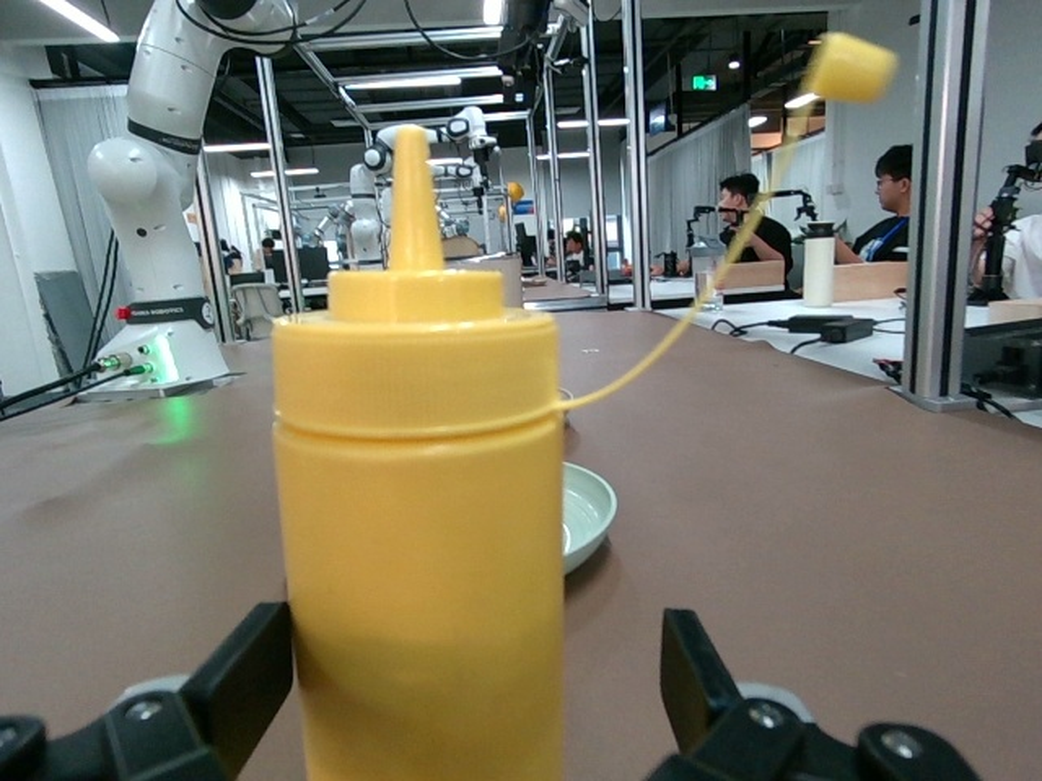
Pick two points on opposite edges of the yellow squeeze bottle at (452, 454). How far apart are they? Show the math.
Physical size ≈ 5.9 cm
Edges: (275, 454), (562, 454)
Size in pixels = 562 - 275 = 287 px
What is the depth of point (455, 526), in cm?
12.0
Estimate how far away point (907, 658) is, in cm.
26.1
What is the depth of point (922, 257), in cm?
61.9
